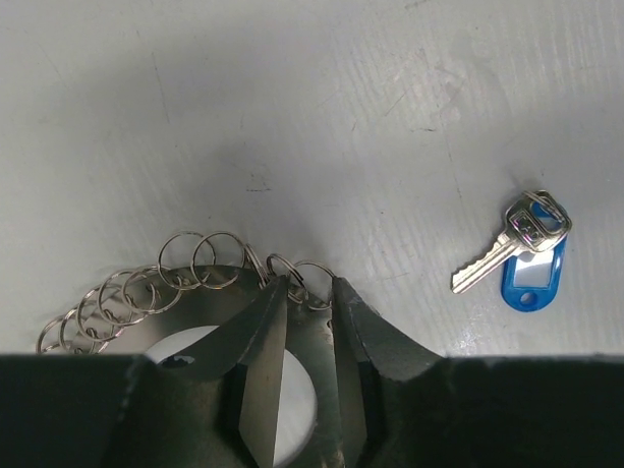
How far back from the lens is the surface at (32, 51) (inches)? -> 5.4 inches
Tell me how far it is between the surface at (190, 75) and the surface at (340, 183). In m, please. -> 0.066 metres
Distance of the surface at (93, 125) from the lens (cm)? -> 14.5 centimetres
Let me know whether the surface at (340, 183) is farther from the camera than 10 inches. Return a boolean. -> False
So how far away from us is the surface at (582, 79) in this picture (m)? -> 0.145 metres
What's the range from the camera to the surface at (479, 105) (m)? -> 0.147 metres
